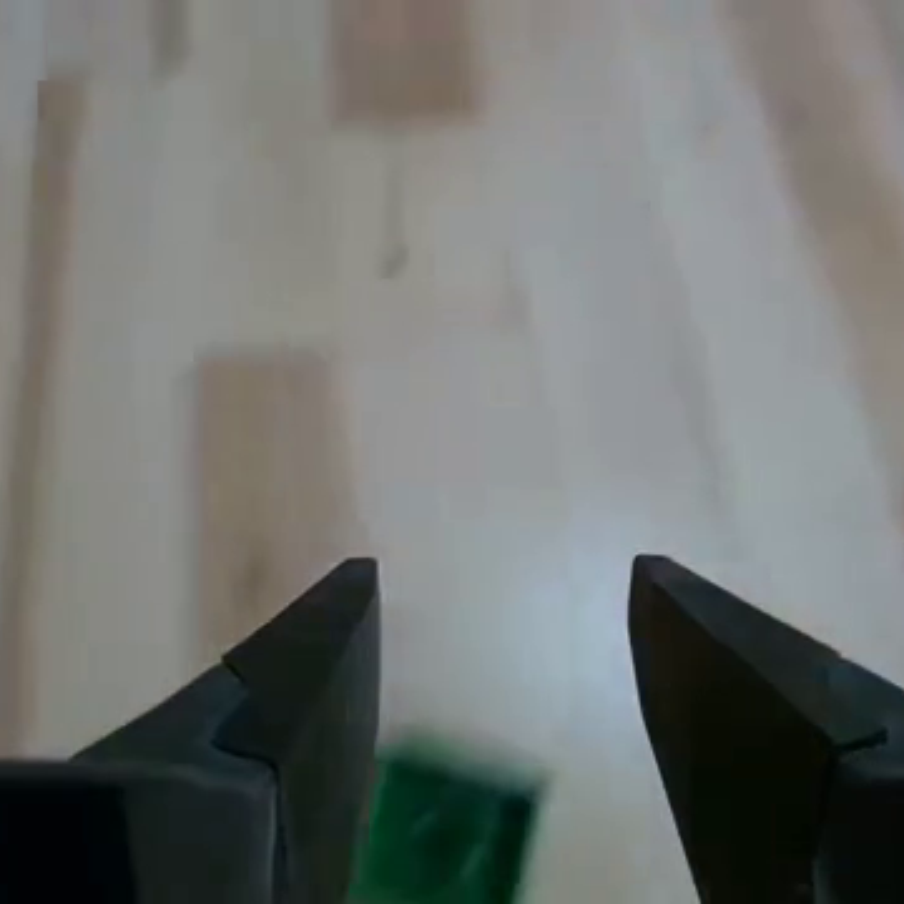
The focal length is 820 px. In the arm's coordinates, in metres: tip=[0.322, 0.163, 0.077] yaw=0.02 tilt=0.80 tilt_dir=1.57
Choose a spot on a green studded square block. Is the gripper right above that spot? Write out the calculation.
Green studded square block: pixel (455, 802)
Going straight down, the gripper lands at: (464, 691)
Error right in the picture: about -0.003 m
Error up in the picture: about -0.024 m
Picture right, in the arm's axes = (cos(yaw), sin(yaw)) = (cos(0.02), sin(0.02)) = (1.000, 0.020)
Picture up, in the arm's axes = (-sin(yaw), cos(yaw)) = (-0.020, 1.000)
Move = error right * picture right + error up * picture up = -0.003 * (1.000, 0.020) + (-0.024) * (-0.020, 1.000) = (-0.003, -0.024) m
Target = tip + move = (0.322, 0.163) + (-0.003, -0.024) = (0.319, 0.139) m
Distance to move = sqrt((-0.003)^2 + (-0.024)^2) = 0.024 m
Lined up (within 0.02 m)? 0.024 >= 0.02, so no
